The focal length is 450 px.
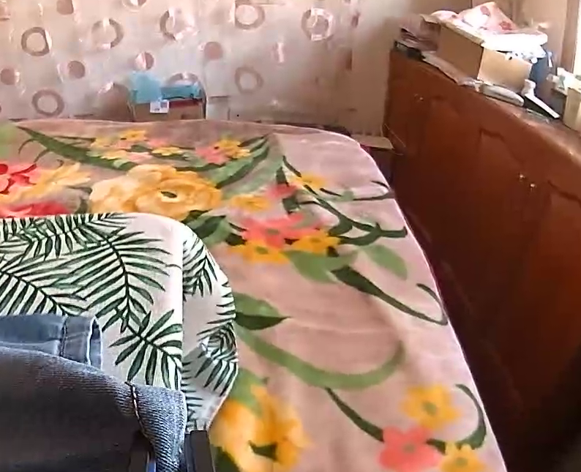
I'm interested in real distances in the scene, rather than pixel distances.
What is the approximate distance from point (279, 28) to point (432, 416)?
1.705 m

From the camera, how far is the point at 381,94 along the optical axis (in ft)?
6.639

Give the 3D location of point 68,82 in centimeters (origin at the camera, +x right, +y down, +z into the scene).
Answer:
(-93.1, -73.8, 178.6)

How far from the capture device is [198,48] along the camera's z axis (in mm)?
1845

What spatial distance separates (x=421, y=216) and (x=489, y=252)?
470 millimetres

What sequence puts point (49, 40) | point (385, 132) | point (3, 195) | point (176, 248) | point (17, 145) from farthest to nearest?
point (385, 132) → point (49, 40) → point (17, 145) → point (3, 195) → point (176, 248)

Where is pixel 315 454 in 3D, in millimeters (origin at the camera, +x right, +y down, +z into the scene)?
(38, 244, 476)

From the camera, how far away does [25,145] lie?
3.746ft

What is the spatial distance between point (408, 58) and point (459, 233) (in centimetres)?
79.1

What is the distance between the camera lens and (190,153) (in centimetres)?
118.0

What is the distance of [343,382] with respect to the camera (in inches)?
22.79

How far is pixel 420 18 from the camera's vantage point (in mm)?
1723

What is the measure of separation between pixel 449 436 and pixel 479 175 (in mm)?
1021

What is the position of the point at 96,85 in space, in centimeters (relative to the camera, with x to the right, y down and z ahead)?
(-80.8, -70.8, 182.6)

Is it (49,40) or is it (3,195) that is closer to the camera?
(3,195)

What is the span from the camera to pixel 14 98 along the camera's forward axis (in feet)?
5.767

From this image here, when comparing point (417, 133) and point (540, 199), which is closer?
point (540, 199)

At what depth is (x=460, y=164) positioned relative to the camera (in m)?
1.455

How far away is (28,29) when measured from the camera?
5.320ft

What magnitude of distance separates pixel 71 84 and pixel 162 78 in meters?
0.408

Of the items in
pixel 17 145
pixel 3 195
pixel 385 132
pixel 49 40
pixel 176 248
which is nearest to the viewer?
pixel 176 248

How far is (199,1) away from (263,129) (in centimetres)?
80.9
